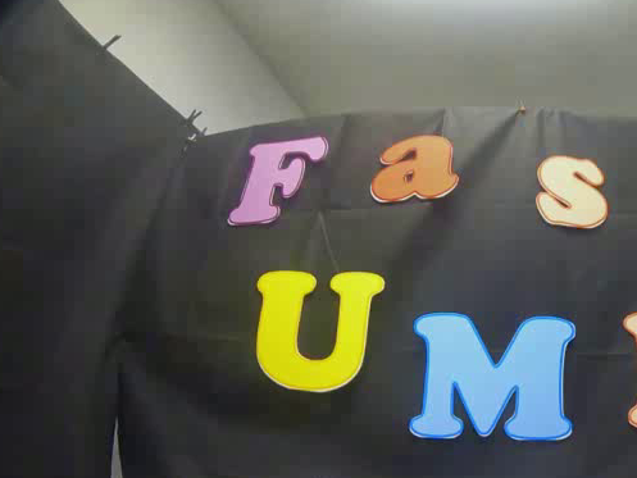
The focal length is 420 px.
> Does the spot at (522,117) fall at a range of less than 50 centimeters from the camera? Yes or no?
no
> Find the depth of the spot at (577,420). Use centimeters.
62.8 centimeters
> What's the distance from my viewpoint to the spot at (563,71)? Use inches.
83.7 inches
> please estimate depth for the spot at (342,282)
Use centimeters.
99.7 centimeters
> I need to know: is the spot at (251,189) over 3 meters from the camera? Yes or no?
no
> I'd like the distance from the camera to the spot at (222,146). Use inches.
58.2 inches
